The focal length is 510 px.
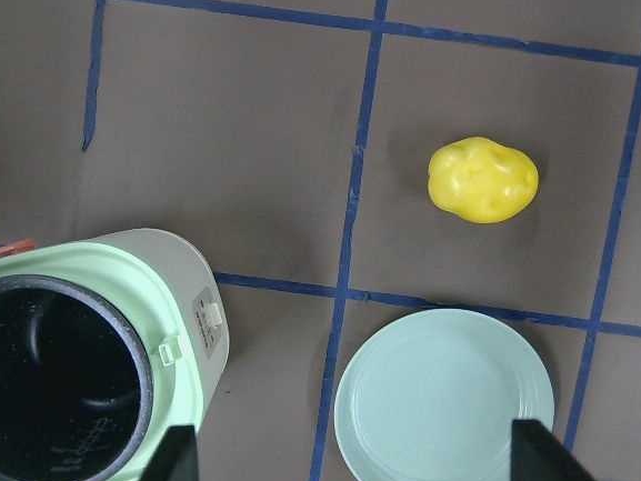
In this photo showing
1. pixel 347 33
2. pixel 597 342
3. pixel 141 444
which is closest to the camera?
pixel 141 444

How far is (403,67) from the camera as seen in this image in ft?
1.50

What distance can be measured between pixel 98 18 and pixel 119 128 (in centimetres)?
9.7

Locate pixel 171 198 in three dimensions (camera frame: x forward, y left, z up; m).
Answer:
(0.470, 0.137, 0.039)

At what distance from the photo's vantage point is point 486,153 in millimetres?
420

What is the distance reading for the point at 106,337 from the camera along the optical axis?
416mm

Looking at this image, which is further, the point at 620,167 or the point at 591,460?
the point at 591,460

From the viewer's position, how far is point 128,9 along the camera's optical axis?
1.481 ft

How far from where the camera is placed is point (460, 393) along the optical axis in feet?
1.59

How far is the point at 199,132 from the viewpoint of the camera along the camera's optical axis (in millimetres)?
463

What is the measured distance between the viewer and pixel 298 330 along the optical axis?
48.5 cm

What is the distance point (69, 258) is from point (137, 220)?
179 millimetres

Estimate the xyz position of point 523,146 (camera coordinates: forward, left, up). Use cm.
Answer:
(46.3, -18.3, 8.5)

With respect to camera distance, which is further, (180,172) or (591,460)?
(591,460)

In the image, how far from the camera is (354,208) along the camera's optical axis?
0.47 metres

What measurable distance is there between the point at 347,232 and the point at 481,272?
130 millimetres

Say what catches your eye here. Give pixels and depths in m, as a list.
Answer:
- pot (49,390): 0.379 m

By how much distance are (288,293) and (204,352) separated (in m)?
0.14
